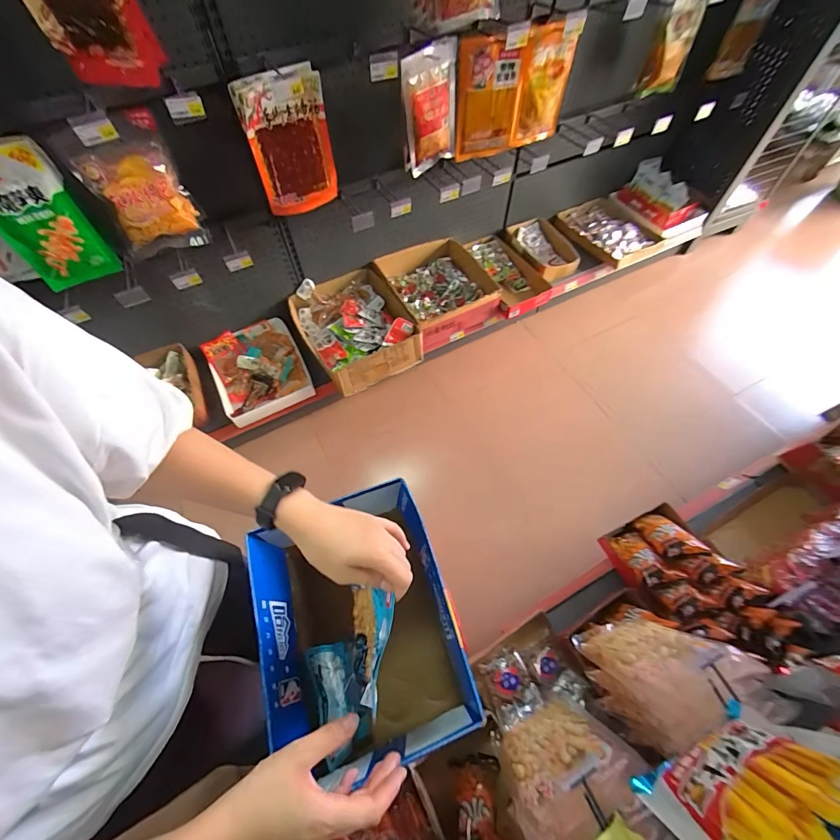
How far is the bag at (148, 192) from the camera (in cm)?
83.9
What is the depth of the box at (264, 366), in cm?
130.3
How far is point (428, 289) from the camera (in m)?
1.365
